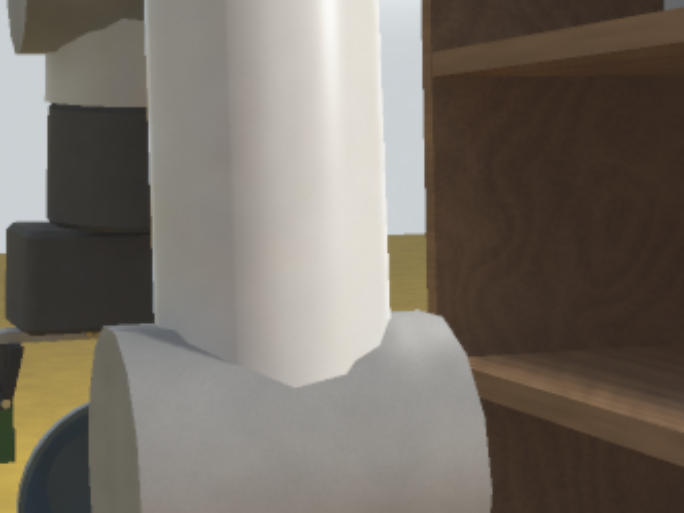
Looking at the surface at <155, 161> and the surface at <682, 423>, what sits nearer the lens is the surface at <155, 161>.
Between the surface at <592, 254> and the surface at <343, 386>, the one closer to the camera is the surface at <343, 386>.
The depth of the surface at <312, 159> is 46 centimetres.
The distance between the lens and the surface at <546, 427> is 87 centimetres.
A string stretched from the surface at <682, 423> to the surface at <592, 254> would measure 24 centimetres.
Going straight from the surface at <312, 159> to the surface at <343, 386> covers 7 centimetres.
